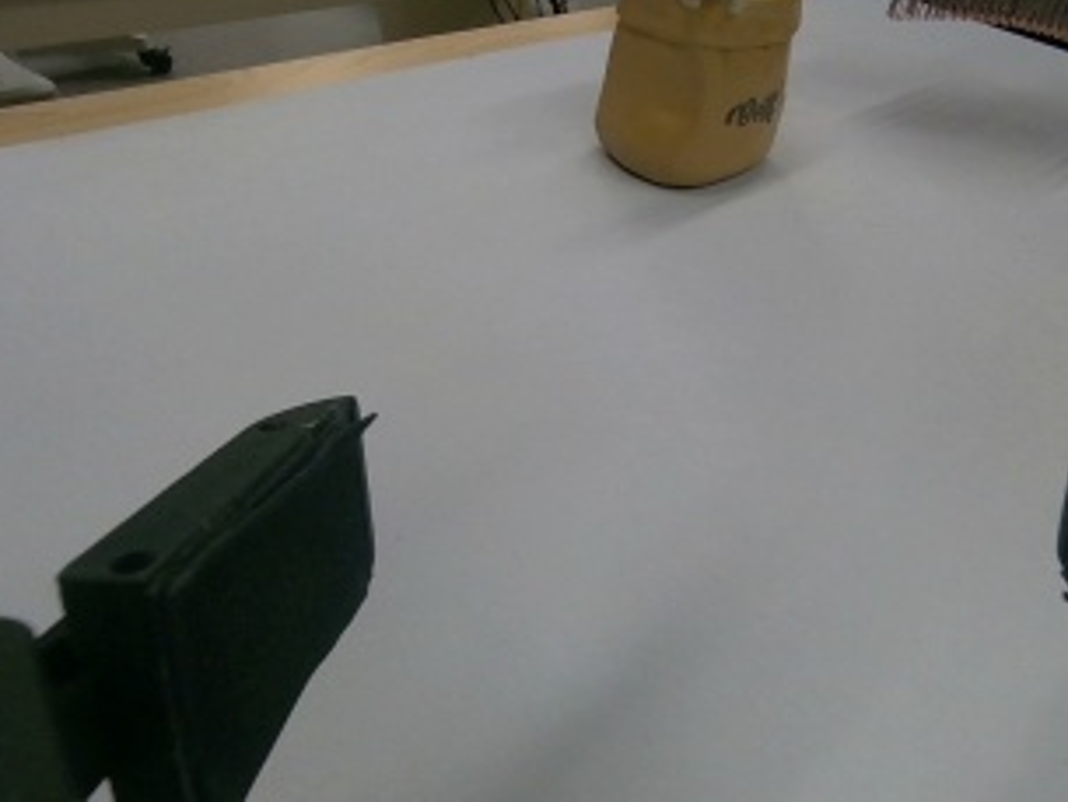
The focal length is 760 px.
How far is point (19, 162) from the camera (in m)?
0.299
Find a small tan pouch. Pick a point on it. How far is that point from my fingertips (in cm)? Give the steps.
Where the fingertips would meet: at (699, 432), depth ≈ 11.4 cm
Small tan pouch: at (698, 71), depth ≈ 29.8 cm
Ahead = object depth − fingertip depth = 29.8 − 11.4 = 18.4 cm
Right of the fingertips ≈ 1.5 cm
Down from the fingertips ≈ -12.9 cm
Total distance = √(ahead² + right² + down²) = √(18.4² + 1.5² + (-12.9)²) = 22.5 cm
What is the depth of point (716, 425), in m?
0.223
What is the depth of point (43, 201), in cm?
27.9
